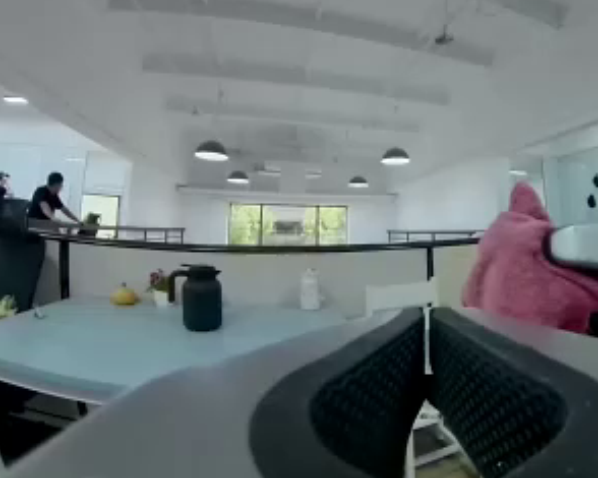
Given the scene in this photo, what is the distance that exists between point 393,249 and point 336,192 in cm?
528.3

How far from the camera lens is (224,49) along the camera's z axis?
14.639 feet

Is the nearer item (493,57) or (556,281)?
(556,281)

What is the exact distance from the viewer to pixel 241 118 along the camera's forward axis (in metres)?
6.225

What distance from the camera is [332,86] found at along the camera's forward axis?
4.949 meters

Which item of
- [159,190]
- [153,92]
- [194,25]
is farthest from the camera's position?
[159,190]

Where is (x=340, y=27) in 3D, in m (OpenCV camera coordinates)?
(0.365, -2.722, 3.440)

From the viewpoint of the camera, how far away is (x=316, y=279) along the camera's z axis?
1408 mm

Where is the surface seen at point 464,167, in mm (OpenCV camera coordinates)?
(2926, -1218, 4879)

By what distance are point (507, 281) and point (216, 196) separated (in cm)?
762.1

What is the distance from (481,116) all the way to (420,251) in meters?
4.063

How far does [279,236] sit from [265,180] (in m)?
1.446

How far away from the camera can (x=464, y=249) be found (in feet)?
5.174

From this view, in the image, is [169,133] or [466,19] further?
[169,133]

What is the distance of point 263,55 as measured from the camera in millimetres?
4545

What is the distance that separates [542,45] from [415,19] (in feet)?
5.962

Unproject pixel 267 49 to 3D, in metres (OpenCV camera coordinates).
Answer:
(-0.661, -2.819, 4.348)

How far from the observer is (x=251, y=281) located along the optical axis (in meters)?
1.522

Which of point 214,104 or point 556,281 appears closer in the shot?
point 556,281

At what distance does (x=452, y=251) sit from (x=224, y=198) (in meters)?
6.460

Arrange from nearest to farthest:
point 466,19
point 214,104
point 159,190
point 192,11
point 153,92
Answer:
point 466,19
point 192,11
point 153,92
point 214,104
point 159,190

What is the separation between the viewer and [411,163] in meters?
6.785

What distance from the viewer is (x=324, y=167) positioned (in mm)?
6860
